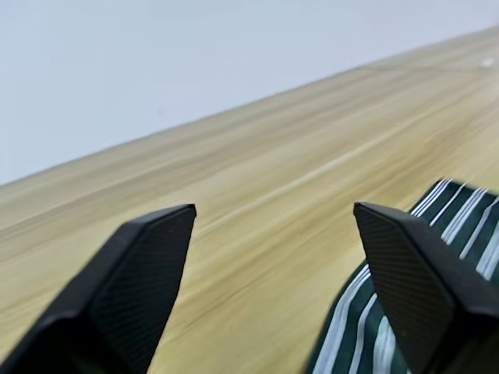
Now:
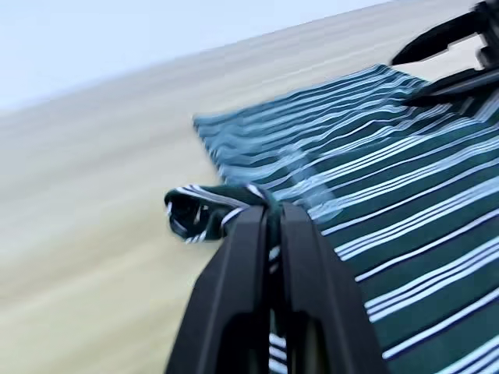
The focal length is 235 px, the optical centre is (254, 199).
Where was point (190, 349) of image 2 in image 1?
on the gripper
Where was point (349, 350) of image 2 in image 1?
on the gripper
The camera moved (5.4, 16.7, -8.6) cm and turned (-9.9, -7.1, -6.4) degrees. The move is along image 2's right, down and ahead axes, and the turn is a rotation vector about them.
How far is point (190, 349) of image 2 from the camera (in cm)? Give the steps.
In image 1: it moves with the camera, so can't triangulate
Depth: about 4.7 cm
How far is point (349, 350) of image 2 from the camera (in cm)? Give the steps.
In image 1: it moves with the camera, so can't triangulate
Depth: about 4.5 cm
